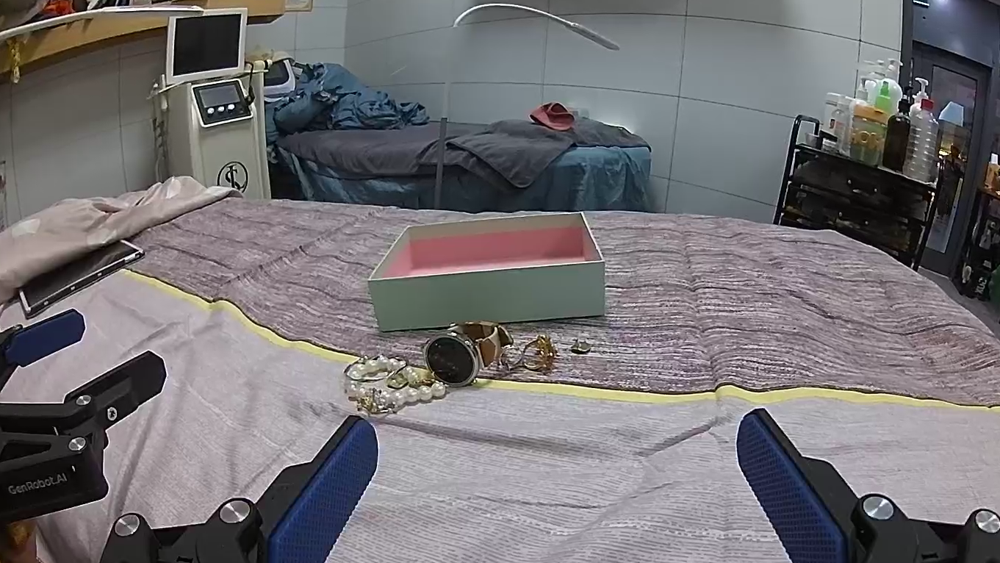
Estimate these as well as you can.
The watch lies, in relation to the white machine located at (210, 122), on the right side of it in the image.
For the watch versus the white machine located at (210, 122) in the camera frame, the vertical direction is down.
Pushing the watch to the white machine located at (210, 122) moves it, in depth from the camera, farther
